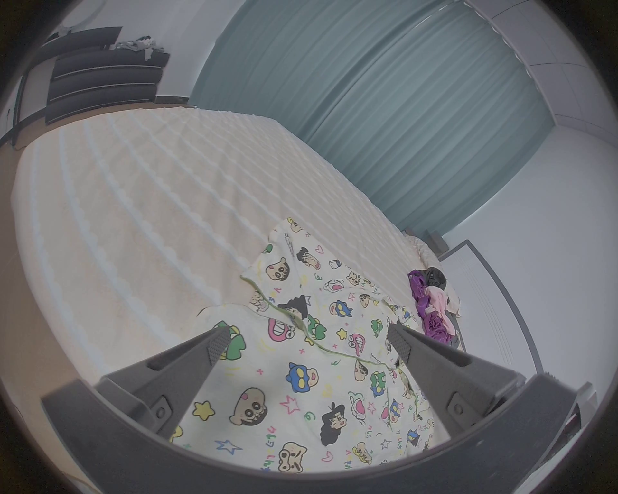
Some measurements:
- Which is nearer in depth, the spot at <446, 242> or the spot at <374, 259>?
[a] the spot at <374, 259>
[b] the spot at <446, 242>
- [a] the spot at <374, 259>
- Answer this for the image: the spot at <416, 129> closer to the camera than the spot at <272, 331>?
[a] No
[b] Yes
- [a] No
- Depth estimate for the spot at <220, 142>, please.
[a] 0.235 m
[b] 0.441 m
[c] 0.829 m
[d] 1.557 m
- [b] 0.441 m
